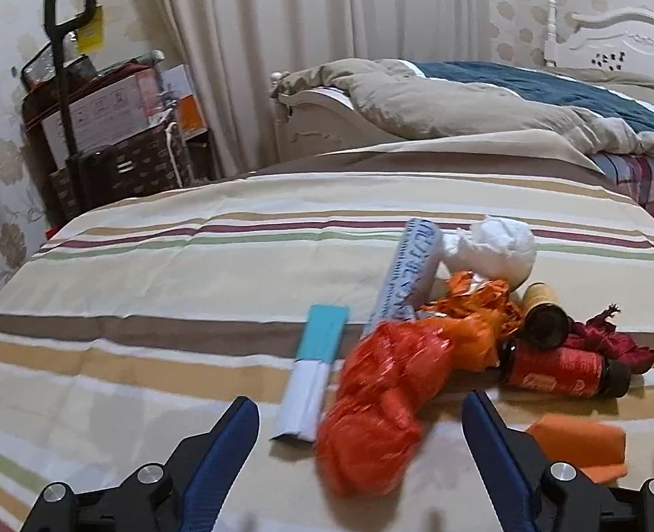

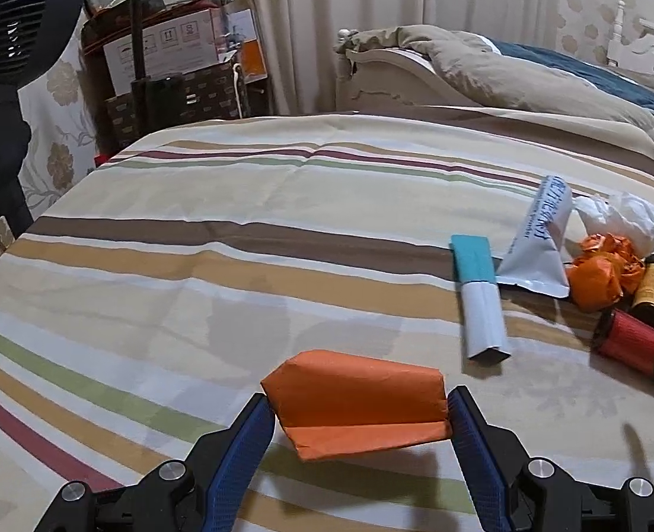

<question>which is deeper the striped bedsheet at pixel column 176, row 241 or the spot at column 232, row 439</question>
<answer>The striped bedsheet at pixel column 176, row 241</answer>
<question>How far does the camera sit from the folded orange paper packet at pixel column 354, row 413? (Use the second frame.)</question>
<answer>~106 millimeters</answer>
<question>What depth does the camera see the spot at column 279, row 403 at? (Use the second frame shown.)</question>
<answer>~109 millimeters</answer>
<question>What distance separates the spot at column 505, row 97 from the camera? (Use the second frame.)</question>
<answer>~542 millimeters</answer>
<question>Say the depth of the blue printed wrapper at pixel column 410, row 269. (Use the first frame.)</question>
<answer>~191 millimeters</answer>
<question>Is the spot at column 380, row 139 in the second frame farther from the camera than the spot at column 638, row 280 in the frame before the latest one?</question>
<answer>Yes</answer>
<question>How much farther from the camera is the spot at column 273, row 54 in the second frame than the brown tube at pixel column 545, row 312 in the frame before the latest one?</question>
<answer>1483 millimeters</answer>
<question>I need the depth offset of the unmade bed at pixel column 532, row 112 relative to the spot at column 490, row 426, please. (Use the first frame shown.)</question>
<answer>~393 millimeters</answer>
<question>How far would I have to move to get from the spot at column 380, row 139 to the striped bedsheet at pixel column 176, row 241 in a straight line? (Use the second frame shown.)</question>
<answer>~224 millimeters</answer>
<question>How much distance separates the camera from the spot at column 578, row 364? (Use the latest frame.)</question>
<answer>~142 millimeters</answer>
